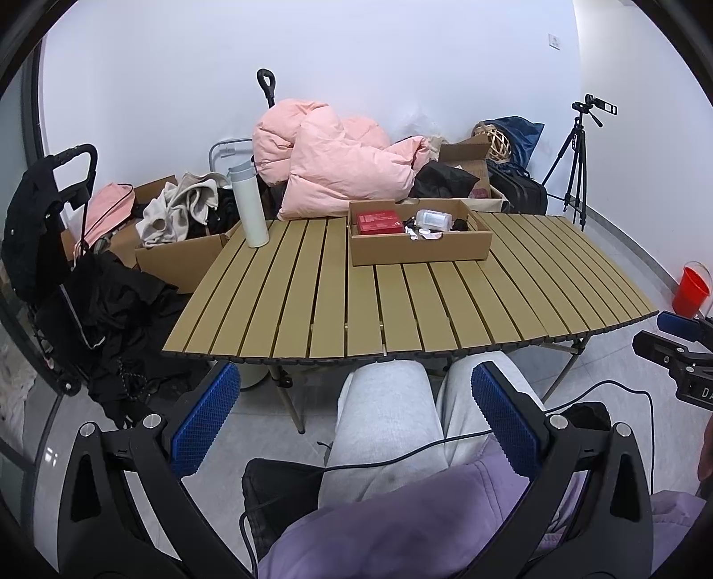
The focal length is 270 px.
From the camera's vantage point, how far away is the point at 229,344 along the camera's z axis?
16.43 inches

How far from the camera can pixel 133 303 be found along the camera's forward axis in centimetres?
58.9

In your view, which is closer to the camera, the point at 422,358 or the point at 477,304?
the point at 422,358

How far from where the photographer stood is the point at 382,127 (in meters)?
1.071

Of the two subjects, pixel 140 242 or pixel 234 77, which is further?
pixel 234 77

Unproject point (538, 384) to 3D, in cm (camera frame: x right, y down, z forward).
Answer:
(66.6, 36.3, 77.6)

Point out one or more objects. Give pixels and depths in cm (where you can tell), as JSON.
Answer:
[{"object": "red box", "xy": [379, 221], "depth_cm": 65.0}, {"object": "red bucket", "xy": [690, 290]}, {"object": "white thermos", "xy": [249, 204], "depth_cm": 60.4}, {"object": "shallow cardboard tray", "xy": [419, 256], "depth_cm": 55.7}, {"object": "black cart", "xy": [58, 250]}, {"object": "slatted wooden table", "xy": [401, 307], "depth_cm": 46.1}]

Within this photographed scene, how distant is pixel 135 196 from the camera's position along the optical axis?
1.025 metres

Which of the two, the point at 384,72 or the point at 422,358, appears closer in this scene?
the point at 422,358

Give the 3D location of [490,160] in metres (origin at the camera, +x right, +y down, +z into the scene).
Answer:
(0.621, -0.562, 1.045)

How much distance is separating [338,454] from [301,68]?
131.3 cm

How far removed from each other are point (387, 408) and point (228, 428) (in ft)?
2.324

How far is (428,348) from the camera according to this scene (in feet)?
1.279

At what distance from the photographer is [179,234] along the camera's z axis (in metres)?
0.773

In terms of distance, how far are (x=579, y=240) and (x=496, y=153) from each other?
1.964 feet

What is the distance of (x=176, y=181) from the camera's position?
1.126 m

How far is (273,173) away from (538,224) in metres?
0.886

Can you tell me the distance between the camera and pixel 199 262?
0.767m
